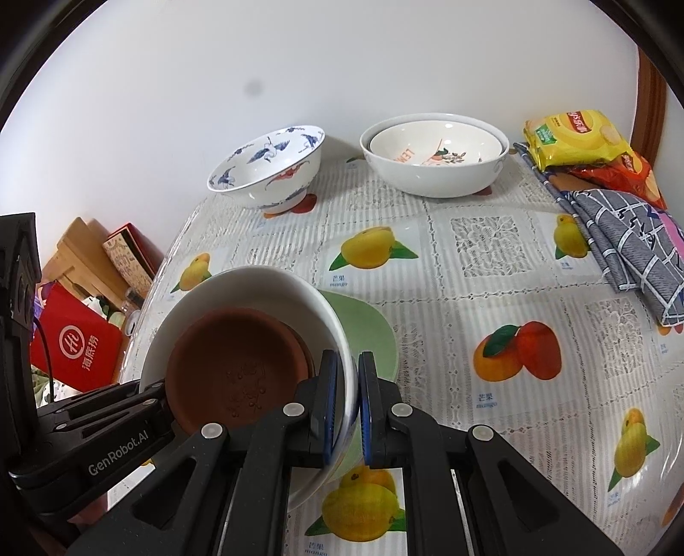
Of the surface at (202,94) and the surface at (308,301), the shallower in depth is the surface at (308,301).
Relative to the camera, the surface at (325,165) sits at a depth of 42cm.
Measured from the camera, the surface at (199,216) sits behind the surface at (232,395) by 31cm.
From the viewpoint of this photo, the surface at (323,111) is 35cm away.
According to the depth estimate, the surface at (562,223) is 23cm from the camera.
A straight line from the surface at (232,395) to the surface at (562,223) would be 36cm long.
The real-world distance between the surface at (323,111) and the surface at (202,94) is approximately 22cm.
